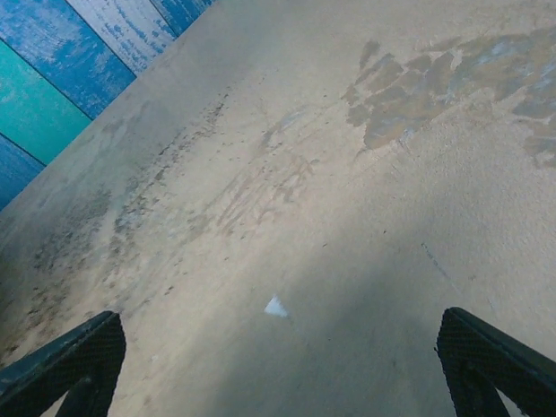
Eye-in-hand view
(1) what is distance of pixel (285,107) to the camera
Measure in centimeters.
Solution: Its depth is about 27.5 centimeters.
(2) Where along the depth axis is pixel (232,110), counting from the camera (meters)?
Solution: 0.314 meters from the camera.
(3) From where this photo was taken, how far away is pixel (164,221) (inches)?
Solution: It's about 10.4 inches away.
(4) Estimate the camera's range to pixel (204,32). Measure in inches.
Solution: About 19.4 inches from the camera.
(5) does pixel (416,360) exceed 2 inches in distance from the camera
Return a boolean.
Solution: true
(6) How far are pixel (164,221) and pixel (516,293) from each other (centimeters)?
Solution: 22.2 centimeters
